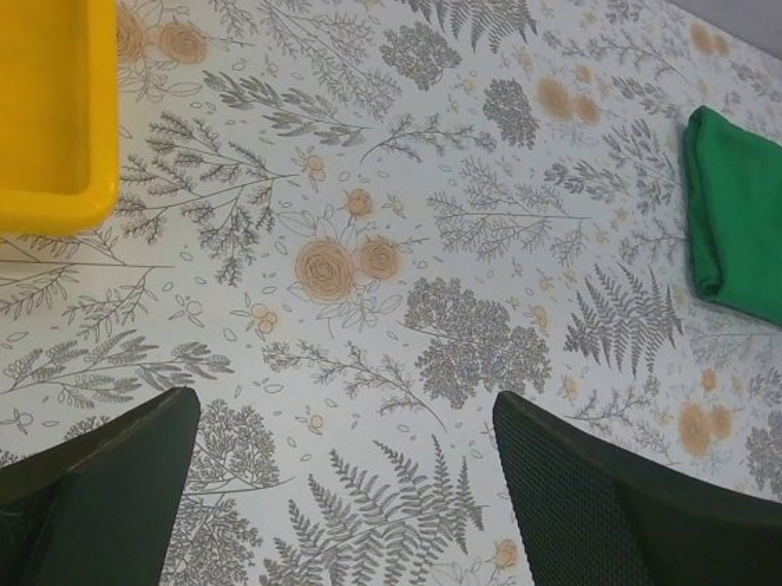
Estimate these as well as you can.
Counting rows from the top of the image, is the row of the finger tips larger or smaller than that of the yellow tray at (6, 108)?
larger
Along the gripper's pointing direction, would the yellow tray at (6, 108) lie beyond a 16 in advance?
nope
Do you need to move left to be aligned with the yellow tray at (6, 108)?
yep
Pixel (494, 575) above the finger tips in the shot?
nope
